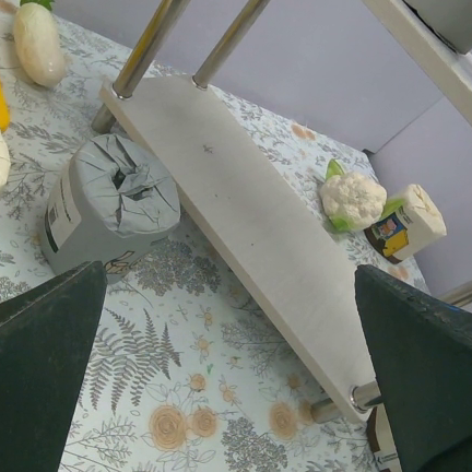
Moving your eyes upward from the bottom of the picture, which do you hit first: the metal leg at pixel (124, 84) or the printed label at pixel (62, 217)?
Answer: the printed label
Trimming one side off the image so that the printed label at pixel (62, 217) stays in, which side goes, the right or left?
Answer: right
With the camera turning rightward, would whatever is at the centre of the current view leave the shot later or earlier than the printed label at pixel (62, 217)?
Answer: later
